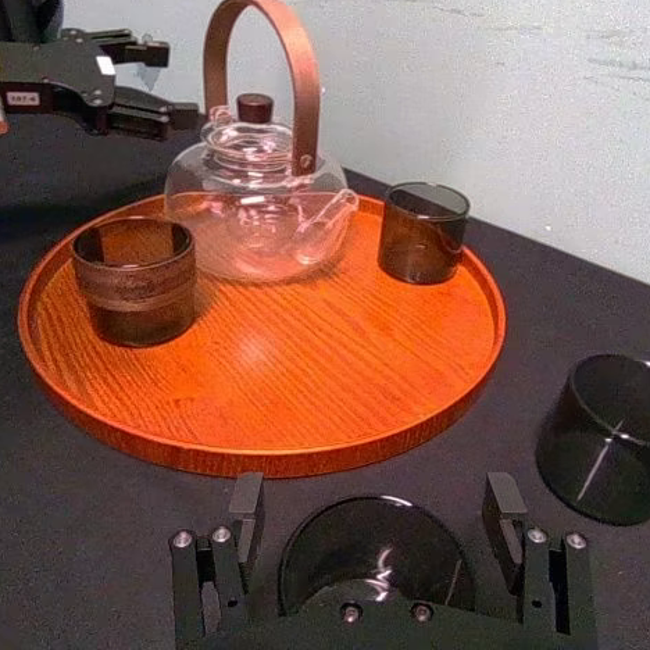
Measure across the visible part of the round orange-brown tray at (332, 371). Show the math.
Actual size: about 29.3 cm
Opposite edges: (35, 372), (505, 317)
Size in the image = sqrt((505 - 35)^2 + (372 - 317)^2) = 473 px
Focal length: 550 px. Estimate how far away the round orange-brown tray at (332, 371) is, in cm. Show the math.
Depth = focal length * actual size / size in the image = 550 * 29.3 / 473 = 34.1 cm
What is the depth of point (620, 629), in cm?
22.8
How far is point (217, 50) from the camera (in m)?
0.408
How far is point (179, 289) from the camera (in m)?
0.330
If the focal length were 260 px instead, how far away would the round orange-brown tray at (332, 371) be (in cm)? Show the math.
Depth = focal length * actual size / size in the image = 260 * 29.3 / 473 = 16.1 cm
